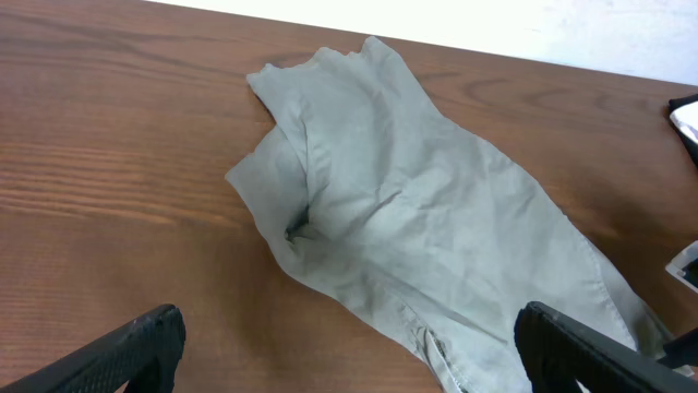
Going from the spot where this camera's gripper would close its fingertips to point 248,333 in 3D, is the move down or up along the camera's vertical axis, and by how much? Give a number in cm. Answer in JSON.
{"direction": "down", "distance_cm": 8.1}

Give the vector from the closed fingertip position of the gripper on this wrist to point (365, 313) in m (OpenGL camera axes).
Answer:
(0.013, -0.072, -0.226)

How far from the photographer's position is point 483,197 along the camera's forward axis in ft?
1.335

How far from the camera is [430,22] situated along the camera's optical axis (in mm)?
546

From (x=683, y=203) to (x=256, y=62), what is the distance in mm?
617

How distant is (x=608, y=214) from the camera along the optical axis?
0.449 meters

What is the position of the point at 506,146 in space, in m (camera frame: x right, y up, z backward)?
(0.210, 0.069, -0.481)

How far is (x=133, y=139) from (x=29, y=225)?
0.120 m

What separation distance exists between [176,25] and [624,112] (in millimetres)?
704

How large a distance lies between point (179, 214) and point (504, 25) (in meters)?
0.544

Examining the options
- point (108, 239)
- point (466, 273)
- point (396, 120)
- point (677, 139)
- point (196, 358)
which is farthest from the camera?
point (677, 139)

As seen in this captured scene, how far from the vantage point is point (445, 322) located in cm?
32.7

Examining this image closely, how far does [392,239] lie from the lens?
0.364 metres

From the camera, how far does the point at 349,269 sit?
0.338 m

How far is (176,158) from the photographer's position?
37.2cm

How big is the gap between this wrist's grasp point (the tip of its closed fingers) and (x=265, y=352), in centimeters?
23.0

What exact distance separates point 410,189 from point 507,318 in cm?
16.2

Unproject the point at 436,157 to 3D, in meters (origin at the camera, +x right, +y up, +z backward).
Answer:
(0.101, 0.047, -0.426)

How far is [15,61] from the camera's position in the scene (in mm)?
400

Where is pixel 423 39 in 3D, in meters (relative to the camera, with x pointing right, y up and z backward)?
(0.116, 0.255, -0.572)

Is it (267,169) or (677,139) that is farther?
(677,139)

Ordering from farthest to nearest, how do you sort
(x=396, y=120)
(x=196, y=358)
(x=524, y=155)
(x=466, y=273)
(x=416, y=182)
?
(x=524, y=155)
(x=396, y=120)
(x=416, y=182)
(x=466, y=273)
(x=196, y=358)

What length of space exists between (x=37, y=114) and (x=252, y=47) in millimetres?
257

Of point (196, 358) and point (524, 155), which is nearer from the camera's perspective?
point (196, 358)

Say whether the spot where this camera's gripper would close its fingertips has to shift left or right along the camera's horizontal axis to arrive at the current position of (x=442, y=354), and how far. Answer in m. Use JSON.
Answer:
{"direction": "right", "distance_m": 0.080}

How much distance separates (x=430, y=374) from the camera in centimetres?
30.7

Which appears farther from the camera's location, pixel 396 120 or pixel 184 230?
pixel 396 120
